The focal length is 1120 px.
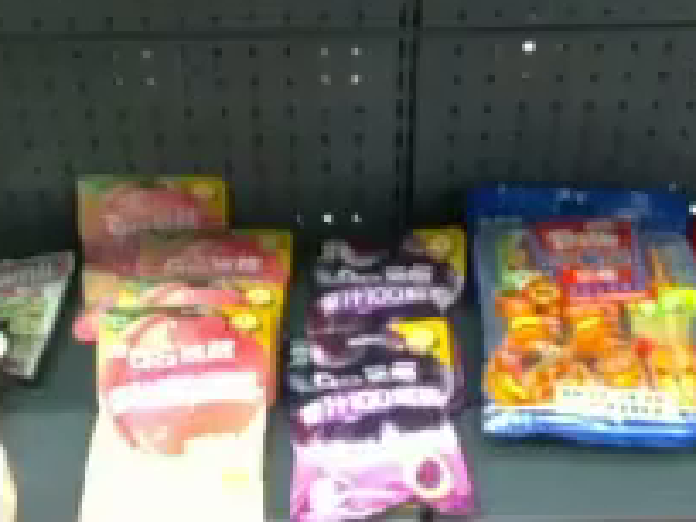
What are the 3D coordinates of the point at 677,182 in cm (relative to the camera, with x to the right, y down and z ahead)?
(25.3, -5.9, 86.8)

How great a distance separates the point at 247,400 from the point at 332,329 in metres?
0.098

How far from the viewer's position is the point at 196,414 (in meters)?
0.699

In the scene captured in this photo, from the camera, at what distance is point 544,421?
0.684 metres

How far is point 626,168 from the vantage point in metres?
0.859

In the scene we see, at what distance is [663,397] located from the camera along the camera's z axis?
2.270ft

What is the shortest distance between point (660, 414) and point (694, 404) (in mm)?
24

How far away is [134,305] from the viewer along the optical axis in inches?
30.73

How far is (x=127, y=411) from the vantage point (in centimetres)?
70.4

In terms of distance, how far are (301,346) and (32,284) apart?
21.8 centimetres

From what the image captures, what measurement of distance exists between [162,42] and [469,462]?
0.353 metres

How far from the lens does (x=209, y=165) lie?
0.846 m

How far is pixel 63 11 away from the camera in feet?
2.500

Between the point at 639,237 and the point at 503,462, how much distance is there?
216 millimetres

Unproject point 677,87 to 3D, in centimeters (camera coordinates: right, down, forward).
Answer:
(23.6, -12.3, 81.4)

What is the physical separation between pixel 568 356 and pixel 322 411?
16.2 cm

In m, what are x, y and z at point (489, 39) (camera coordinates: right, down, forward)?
(0.098, -0.151, 0.784)

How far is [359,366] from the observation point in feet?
2.446
